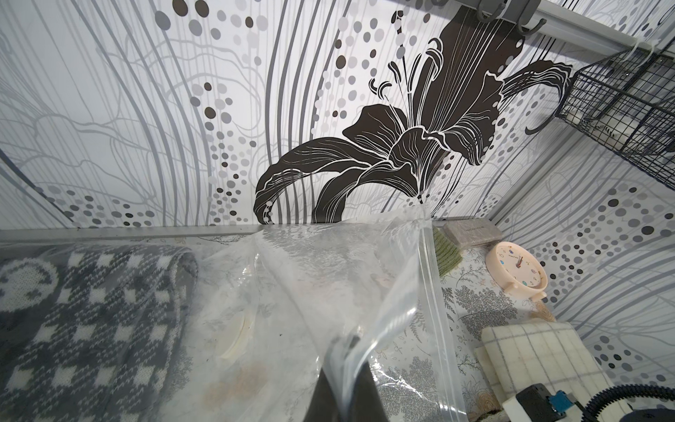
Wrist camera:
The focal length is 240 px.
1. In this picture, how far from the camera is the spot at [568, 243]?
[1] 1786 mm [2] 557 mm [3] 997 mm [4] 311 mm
2
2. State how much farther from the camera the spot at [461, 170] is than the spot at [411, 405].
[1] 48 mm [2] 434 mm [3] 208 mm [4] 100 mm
3
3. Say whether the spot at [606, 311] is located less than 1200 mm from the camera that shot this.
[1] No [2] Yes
2
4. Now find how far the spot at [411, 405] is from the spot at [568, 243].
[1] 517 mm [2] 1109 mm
1
